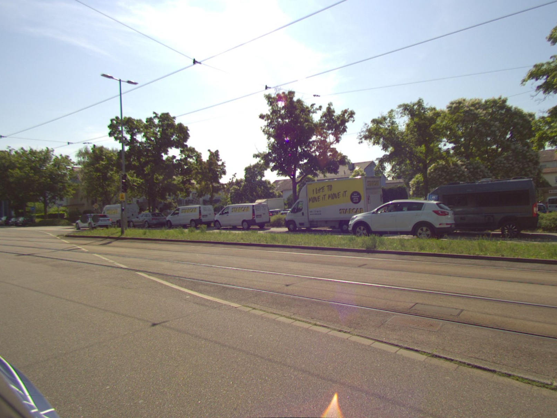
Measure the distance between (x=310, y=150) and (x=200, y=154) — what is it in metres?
18.5

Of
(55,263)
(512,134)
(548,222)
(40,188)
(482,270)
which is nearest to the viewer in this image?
(482,270)

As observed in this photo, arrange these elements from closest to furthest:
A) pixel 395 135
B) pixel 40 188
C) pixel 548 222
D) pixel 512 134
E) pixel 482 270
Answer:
1. pixel 482 270
2. pixel 548 222
3. pixel 395 135
4. pixel 512 134
5. pixel 40 188

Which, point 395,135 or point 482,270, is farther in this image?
point 395,135

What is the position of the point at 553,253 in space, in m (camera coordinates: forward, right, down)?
(8.22, 6.74, 1.06)

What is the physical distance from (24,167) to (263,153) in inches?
2071

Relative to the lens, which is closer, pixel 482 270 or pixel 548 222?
pixel 482 270

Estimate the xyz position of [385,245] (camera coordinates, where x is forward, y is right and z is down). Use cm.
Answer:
(1121, 351, 115)

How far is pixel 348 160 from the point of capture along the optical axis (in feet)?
84.3

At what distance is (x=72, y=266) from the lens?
10.5 m

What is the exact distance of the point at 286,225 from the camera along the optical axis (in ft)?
76.0

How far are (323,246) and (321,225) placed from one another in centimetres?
951

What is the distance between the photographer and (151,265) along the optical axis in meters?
10.2

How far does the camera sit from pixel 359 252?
1094 centimetres

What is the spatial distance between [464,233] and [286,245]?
662 cm

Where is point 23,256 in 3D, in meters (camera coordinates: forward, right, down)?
(13.81, -9.77, 1.78)

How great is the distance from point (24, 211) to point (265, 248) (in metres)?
70.5

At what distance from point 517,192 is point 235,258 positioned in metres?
12.7

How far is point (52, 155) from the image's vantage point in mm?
58657

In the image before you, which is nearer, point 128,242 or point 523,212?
point 523,212

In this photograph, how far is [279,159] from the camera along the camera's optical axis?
2660 centimetres

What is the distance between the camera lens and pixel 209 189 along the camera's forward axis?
109 feet

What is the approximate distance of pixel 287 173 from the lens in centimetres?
2596
